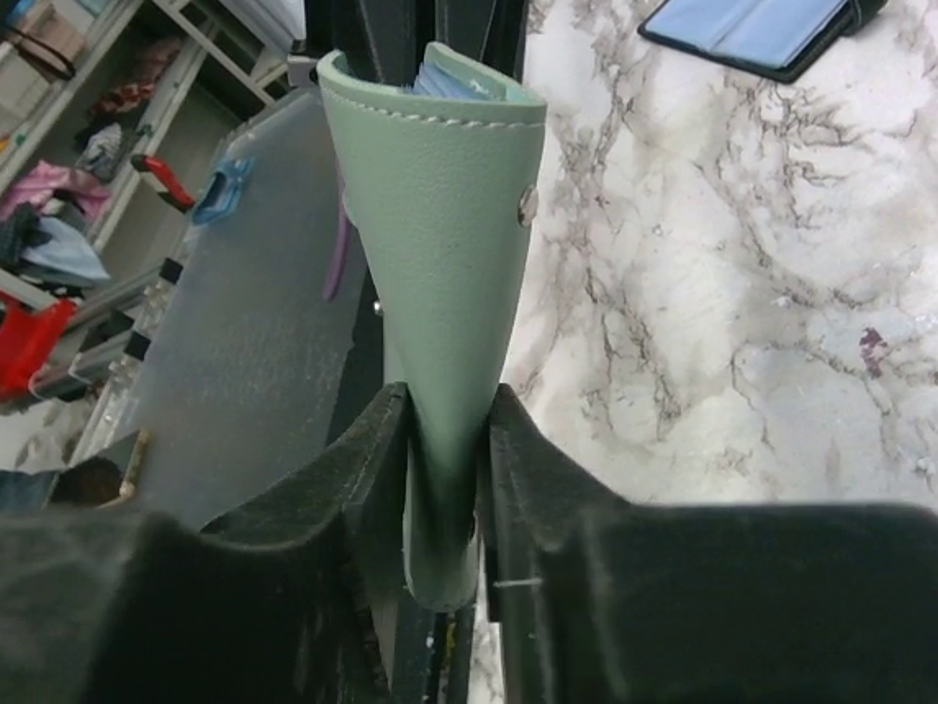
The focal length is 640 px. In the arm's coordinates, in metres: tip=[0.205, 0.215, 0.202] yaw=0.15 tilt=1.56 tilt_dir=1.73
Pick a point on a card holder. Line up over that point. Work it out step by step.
Card holder: at (765, 4)
Spot straight below the gripper: (721, 594)
Error right in the picture: about 0.125 m
Error up in the picture: about 0.355 m
Picture right, in the arm's axes = (cos(yaw), sin(yaw)) = (cos(0.15), sin(0.15)) = (0.989, 0.149)
Picture up, in the arm's axes = (-sin(yaw), cos(yaw)) = (-0.149, 0.989)
Move = error right * picture right + error up * picture up = 0.125 * (0.989, 0.149) + 0.355 * (-0.149, 0.989) = (0.071, 0.370) m
Goal = tip + move = (0.205, 0.215) + (0.071, 0.370) = (0.276, 0.585) m
Length of the move = sqrt(0.071^2 + 0.370^2) = 0.377 m
Lined up already (within 0.02 m)? 0.377 >= 0.02, so no
